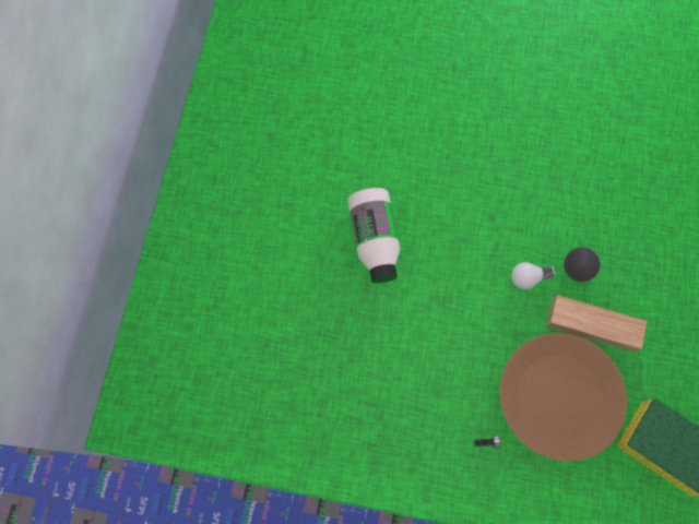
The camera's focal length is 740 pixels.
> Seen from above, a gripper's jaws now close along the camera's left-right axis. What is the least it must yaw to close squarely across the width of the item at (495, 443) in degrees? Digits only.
85
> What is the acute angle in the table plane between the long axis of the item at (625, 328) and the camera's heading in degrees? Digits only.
74
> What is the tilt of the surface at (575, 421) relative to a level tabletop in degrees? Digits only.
0
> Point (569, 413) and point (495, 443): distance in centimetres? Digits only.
9
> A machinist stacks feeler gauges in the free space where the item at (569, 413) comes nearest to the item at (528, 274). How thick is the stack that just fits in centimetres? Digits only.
5
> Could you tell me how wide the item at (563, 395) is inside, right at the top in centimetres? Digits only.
13
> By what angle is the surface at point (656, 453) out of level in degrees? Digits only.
0
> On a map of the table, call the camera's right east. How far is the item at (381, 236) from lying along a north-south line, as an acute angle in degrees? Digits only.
11
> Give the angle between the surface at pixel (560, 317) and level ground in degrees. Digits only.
0
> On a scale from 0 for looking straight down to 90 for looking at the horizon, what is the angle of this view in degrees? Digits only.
17
